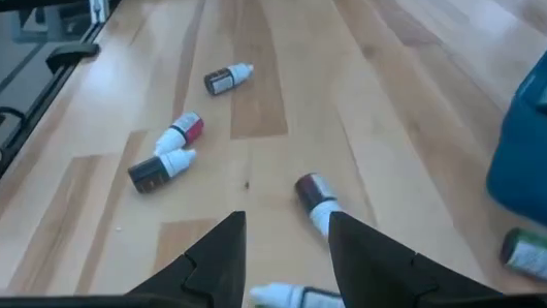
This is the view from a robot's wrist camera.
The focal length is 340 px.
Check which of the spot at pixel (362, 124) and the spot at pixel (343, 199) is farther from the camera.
spot at pixel (362, 124)
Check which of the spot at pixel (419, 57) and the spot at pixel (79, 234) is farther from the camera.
spot at pixel (419, 57)
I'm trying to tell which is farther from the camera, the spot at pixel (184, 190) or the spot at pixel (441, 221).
spot at pixel (184, 190)
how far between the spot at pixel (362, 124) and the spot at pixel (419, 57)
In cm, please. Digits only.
11.9
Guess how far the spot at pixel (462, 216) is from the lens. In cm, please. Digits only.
20.0
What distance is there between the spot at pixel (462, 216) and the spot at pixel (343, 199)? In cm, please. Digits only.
6.9
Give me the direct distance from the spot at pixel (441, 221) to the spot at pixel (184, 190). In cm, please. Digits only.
16.3
